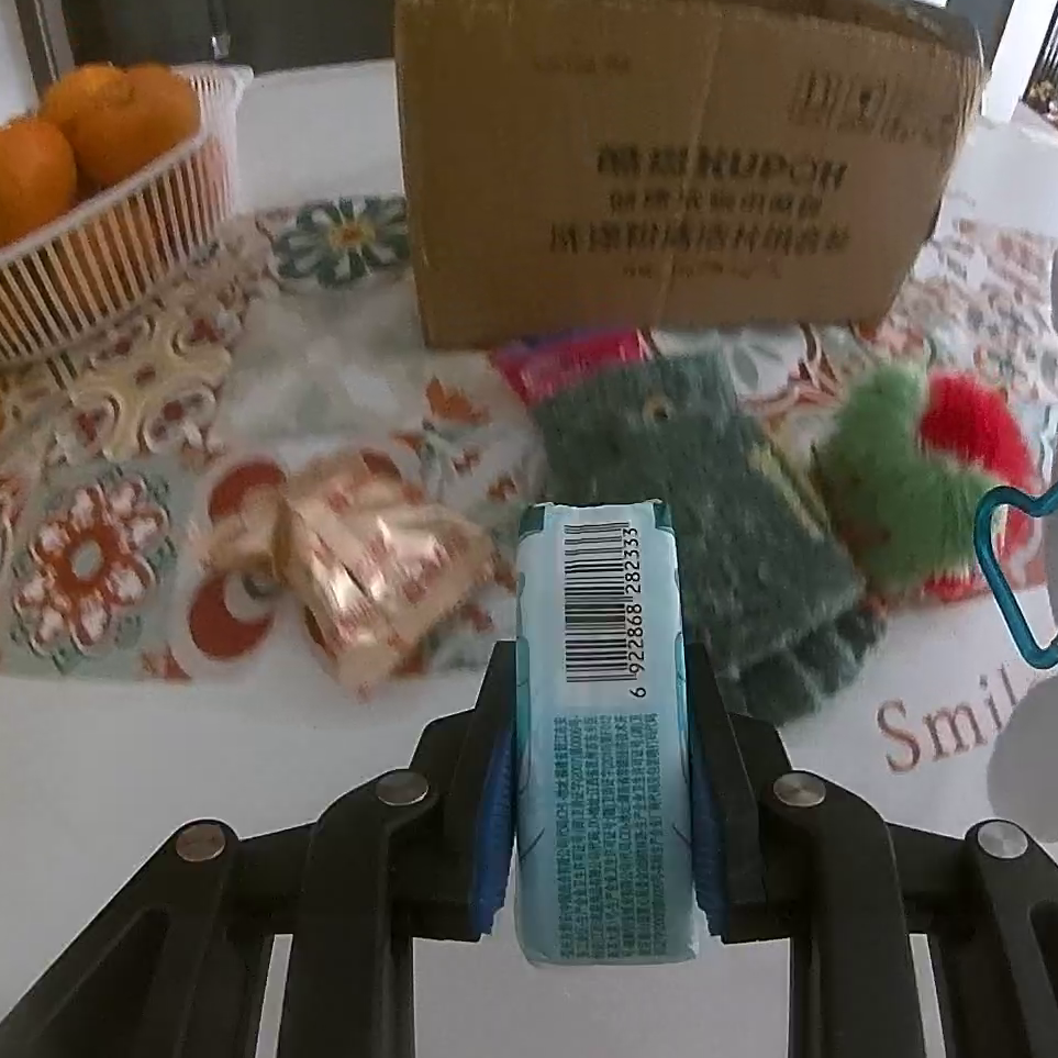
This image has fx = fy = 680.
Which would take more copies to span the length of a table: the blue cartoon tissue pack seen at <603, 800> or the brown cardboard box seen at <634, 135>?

the blue cartoon tissue pack

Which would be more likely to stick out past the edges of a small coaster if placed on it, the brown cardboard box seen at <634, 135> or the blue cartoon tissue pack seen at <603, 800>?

the brown cardboard box

